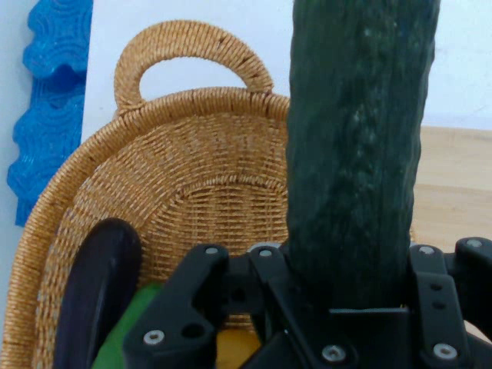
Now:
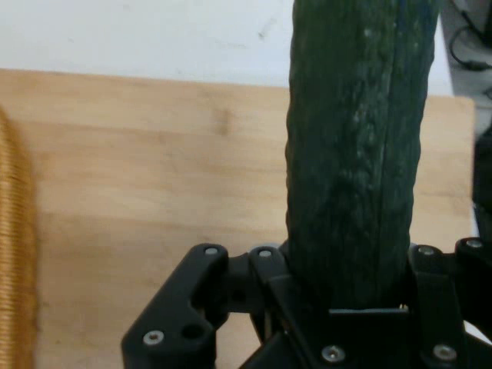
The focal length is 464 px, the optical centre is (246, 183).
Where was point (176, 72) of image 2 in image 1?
out of view
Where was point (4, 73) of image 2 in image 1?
hidden
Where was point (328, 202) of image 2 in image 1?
moved
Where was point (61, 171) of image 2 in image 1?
hidden
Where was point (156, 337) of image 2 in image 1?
on the gripper
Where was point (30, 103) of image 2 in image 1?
hidden
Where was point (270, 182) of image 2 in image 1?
out of view
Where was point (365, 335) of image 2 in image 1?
on the gripper
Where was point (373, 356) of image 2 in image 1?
on the gripper
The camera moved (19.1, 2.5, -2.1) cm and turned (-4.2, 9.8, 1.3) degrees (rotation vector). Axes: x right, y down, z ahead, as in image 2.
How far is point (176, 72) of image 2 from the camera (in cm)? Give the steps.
Same point in image 1: out of view, so can't triangulate
Depth by eye ≈ 37.9 cm
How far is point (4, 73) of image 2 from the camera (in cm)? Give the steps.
Same point in image 1: hidden, so can't triangulate
Depth by eye ≈ 38.1 cm
